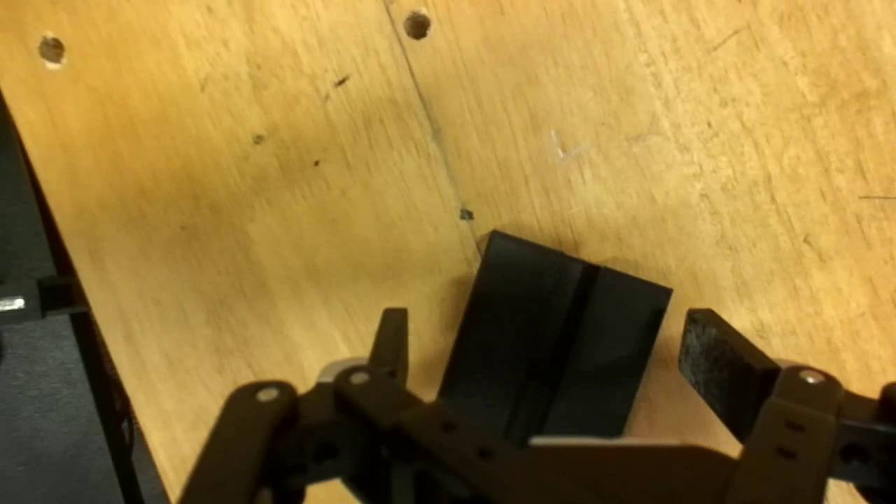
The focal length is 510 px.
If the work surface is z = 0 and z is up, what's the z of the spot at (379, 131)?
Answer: It's 0.0 cm up.
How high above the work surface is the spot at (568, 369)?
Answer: It's 2.1 cm up.
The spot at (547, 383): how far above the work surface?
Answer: Its height is 1.8 cm.
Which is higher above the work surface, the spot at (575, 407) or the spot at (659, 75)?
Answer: It's the spot at (575, 407).
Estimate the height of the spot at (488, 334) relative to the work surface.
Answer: Its height is 1.9 cm.
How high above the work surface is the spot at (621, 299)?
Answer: It's 1.9 cm up.
